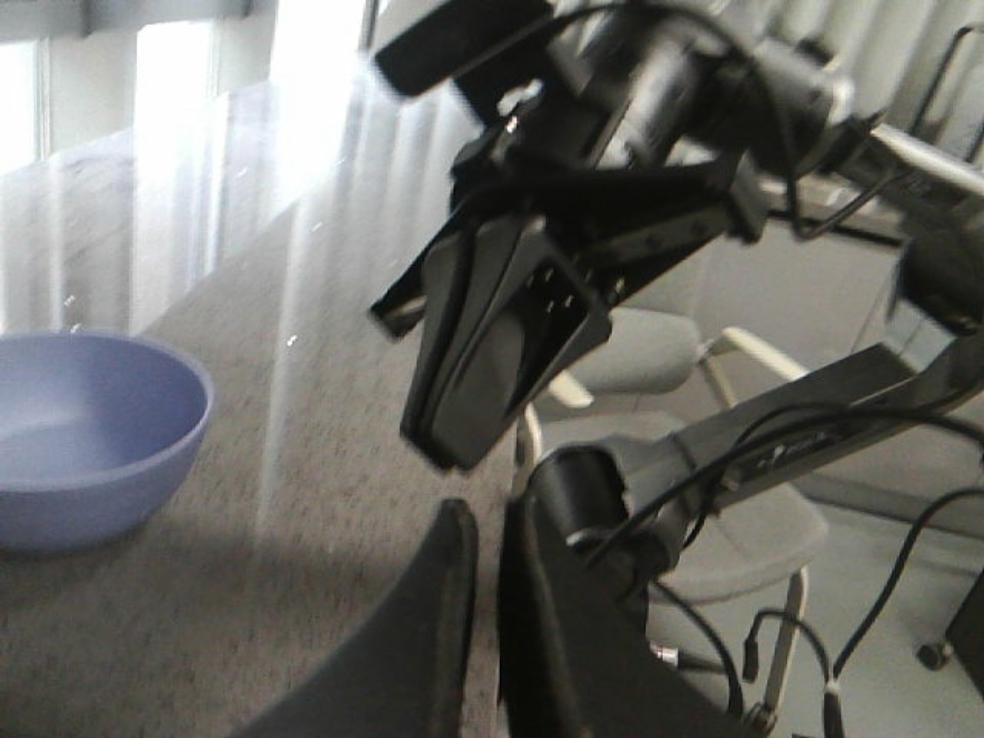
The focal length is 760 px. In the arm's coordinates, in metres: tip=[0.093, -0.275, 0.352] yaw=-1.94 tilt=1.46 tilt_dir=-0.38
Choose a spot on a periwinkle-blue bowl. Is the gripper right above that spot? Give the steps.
Periwinkle-blue bowl: pixel (103, 411)
Going straight down, the gripper lands: below the picture
Gap right in the picture: about -0.198 m
Gap up in the picture: about 0.298 m
Picture right, in the arm's axes = (cos(yaw), sin(yaw)) = (cos(-1.94), sin(-1.94)) = (-0.361, -0.933)
Picture up, in the arm's axes = (-sin(yaw), cos(yaw)) = (0.933, -0.361)
Move = gap right * picture right + gap up * picture up = -0.198 * (-0.361, -0.933) + 0.298 * (0.933, -0.361) = (0.350, 0.077) m
New position = tip + move = (0.093, -0.275) + (0.350, 0.077) = (0.443, -0.198) m
Length of the move = sqrt(0.350^2 + 0.077^2) = 0.358 m
Lined up (within 0.02 m)? 0.358 >= 0.02, so no
